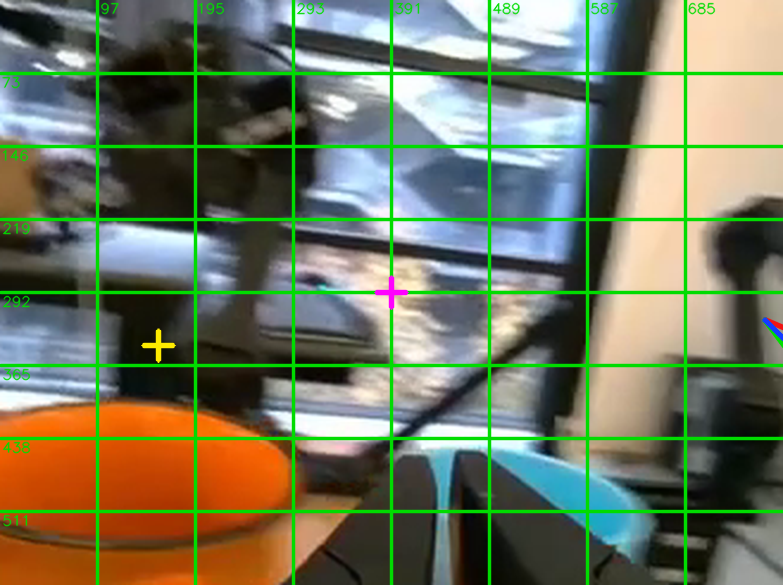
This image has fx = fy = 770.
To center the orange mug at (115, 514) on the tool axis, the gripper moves 102 millimetres left and 93 millimetres down.
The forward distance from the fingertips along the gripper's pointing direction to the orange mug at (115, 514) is 142 millimetres.
